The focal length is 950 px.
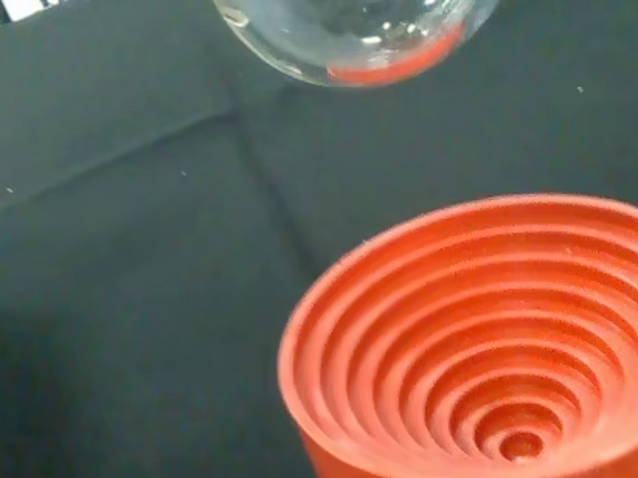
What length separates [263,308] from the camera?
326mm

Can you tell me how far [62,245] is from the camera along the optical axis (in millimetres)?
408

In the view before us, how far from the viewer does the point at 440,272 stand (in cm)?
23.8

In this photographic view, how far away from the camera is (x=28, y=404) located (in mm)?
316

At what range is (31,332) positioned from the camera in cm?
35.4

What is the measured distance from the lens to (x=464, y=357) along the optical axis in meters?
0.23

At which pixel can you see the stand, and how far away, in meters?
(516,401), 0.233 meters

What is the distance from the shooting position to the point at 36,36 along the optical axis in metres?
0.70

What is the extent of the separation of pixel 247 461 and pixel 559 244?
104 millimetres

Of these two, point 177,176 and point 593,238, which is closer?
point 593,238

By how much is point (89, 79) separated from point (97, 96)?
0.122ft

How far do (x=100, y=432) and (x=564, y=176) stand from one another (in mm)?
182

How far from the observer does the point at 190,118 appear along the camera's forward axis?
48.6cm

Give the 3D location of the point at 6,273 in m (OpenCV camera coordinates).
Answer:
(-0.134, 0.015, 0.400)

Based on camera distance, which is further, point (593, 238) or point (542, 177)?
point (542, 177)

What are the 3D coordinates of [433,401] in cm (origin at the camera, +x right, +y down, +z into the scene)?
(2.8, 3.9, 23.1)

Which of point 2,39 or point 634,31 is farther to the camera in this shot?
point 2,39

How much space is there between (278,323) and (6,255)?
6.29 inches
